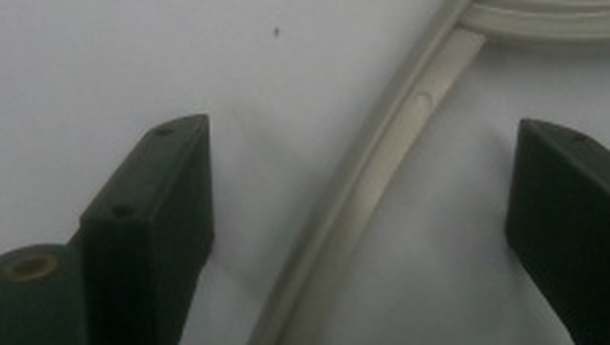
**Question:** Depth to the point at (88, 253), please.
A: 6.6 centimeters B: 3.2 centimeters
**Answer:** A

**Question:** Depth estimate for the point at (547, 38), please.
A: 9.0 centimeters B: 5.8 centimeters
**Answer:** A

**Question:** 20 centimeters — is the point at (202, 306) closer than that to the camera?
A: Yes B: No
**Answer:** A

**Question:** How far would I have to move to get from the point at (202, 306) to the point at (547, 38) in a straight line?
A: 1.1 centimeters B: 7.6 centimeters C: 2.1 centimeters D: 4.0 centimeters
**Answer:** B

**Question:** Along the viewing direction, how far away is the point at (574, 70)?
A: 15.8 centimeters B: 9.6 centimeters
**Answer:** B

